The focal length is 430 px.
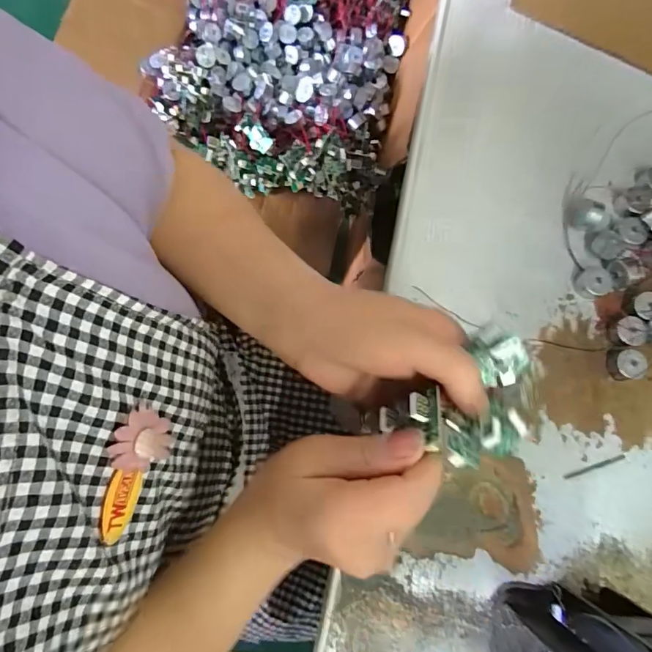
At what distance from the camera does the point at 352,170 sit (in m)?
0.487

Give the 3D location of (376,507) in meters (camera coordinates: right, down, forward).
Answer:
(0.023, 0.081, 0.192)

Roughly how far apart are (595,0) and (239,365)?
49.2 centimetres

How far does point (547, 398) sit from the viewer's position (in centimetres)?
33.7

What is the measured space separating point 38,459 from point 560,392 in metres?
0.345

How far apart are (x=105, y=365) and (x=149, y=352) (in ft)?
0.084

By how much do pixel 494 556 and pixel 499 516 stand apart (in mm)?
28

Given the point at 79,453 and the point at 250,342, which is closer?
the point at 79,453

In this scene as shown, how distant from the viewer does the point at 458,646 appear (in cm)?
30.0

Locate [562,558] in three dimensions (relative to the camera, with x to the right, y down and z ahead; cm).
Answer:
(17.5, 17.2, 31.7)

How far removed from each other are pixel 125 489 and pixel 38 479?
0.053 metres

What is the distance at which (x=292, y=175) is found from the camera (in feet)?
1.638

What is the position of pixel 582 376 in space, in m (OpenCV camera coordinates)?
(0.204, 0.040, 0.341)

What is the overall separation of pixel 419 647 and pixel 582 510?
6.13 inches

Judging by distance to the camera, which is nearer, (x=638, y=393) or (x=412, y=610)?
(x=412, y=610)

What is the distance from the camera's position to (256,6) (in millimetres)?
587

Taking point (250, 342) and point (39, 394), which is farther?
point (250, 342)

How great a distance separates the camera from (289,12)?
587mm

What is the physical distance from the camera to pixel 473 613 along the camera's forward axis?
1.003 ft

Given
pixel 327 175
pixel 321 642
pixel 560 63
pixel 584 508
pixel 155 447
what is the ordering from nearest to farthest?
pixel 155 447, pixel 321 642, pixel 584 508, pixel 560 63, pixel 327 175

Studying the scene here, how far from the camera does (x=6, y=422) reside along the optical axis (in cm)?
16.7

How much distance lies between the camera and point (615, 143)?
373 mm

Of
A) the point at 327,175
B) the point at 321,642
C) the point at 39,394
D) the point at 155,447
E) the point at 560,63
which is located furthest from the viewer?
the point at 327,175
